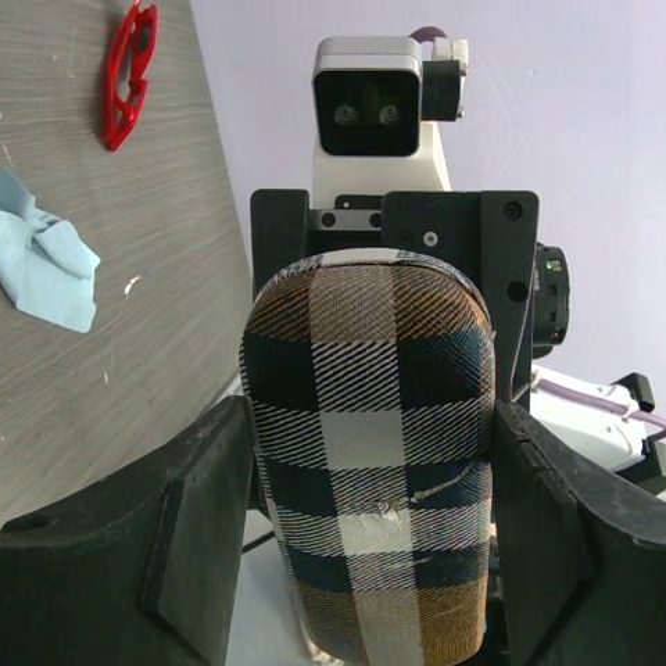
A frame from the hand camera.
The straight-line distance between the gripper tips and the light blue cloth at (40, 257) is 338 mm.
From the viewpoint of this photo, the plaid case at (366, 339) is 128 mm away.
